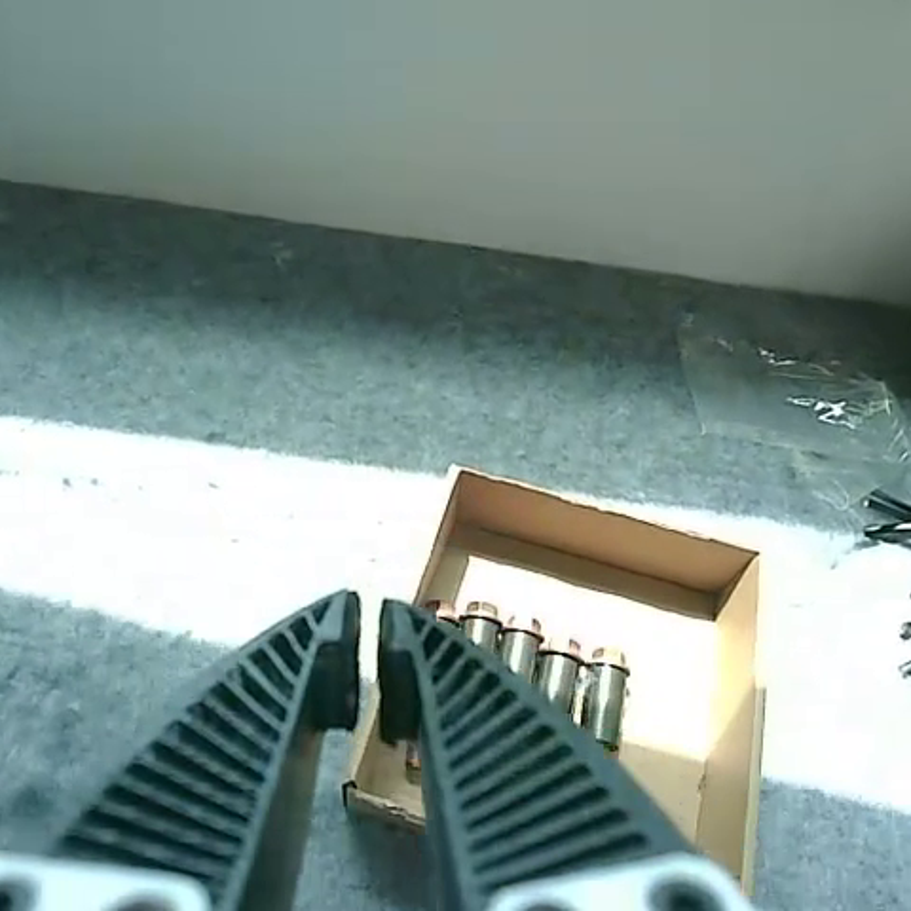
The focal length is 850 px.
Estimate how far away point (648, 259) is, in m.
0.553
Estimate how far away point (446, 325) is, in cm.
51.7
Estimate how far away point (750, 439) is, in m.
0.489
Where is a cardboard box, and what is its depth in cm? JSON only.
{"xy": [669, 596], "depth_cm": 42.6}
